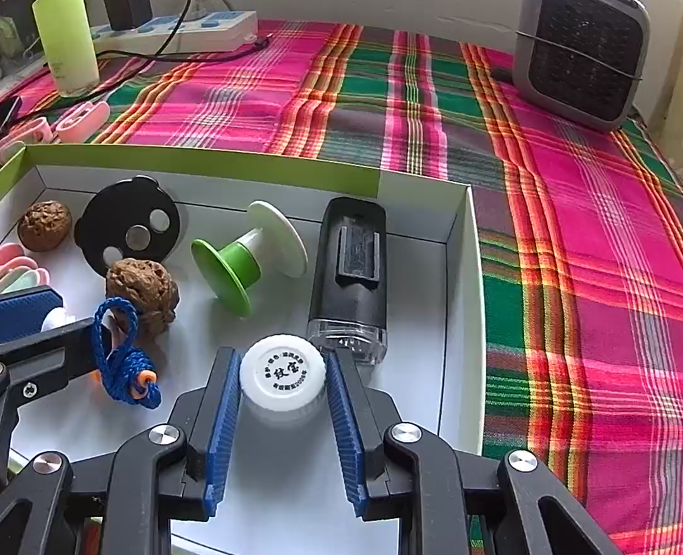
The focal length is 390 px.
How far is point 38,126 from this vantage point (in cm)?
20.9

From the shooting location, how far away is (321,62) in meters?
0.31

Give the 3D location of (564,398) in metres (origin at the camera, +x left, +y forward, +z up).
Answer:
(-0.090, 0.131, -0.047)

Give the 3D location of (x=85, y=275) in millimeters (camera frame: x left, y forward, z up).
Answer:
(117, 151, 0)

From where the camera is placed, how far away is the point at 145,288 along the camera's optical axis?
0.12 meters

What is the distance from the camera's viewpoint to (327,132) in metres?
0.23

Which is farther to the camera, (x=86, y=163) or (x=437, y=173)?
(x=437, y=173)

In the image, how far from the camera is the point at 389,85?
11.11 inches

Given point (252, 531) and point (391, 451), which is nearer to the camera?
point (391, 451)

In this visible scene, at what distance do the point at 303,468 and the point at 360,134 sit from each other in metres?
0.19

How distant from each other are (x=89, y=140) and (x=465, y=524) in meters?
0.29

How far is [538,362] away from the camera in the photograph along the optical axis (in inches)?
5.59

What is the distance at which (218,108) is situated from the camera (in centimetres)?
24.5

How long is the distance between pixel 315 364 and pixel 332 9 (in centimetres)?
50.3

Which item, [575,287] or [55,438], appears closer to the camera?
[55,438]

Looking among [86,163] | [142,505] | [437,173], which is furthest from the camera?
[437,173]

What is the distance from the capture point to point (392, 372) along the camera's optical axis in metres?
0.14

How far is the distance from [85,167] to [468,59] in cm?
36.3

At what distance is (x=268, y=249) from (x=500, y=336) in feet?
0.32

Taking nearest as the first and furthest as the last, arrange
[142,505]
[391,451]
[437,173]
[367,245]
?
1. [142,505]
2. [391,451]
3. [367,245]
4. [437,173]

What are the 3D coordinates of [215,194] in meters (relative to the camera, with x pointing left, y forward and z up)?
(0.058, 0.172, 0.039)

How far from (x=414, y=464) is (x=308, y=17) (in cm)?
54.7

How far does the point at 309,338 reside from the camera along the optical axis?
0.13 metres
